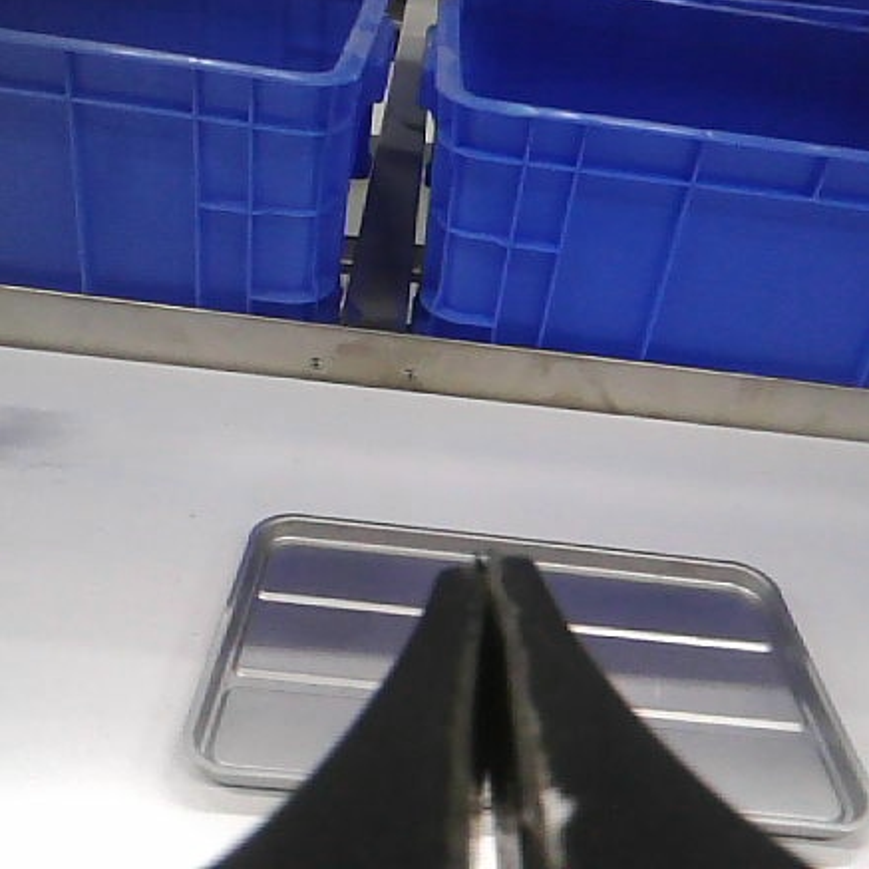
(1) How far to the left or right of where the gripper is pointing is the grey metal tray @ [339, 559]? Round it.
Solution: Best guess: 0.06 m to the left.
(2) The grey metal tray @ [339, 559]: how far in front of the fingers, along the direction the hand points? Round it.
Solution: About 0.28 m, forward only.
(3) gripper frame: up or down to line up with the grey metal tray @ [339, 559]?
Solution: It's down in the gripper's frame.
